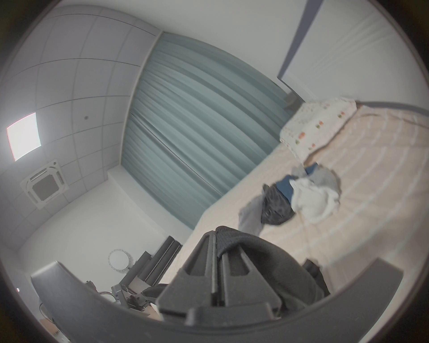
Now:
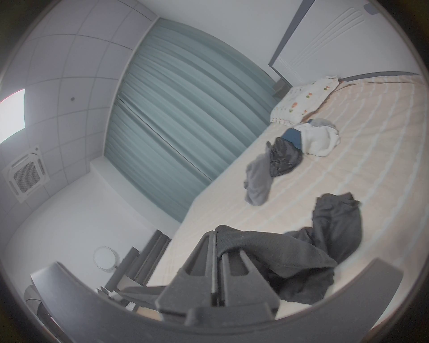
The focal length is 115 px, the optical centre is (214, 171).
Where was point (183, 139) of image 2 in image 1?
[193, 154]
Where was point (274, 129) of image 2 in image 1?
[281, 153]
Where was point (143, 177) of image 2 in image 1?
[158, 187]
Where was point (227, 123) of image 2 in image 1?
[236, 139]
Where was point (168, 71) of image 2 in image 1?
[175, 86]
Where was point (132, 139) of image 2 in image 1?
[146, 152]
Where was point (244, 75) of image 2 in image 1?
[252, 88]
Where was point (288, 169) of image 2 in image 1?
[278, 223]
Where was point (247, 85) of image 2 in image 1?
[256, 99]
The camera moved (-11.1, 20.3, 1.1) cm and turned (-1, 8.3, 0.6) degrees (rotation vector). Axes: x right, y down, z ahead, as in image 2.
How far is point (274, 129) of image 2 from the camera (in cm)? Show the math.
Same point in image 1: (281, 153)
Lens distortion: too large to triangulate
Depth by eye: about 91.0 cm
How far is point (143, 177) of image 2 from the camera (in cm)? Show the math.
Same point in image 1: (158, 187)
Lens distortion: too large to triangulate
Depth by eye: about 229.6 cm
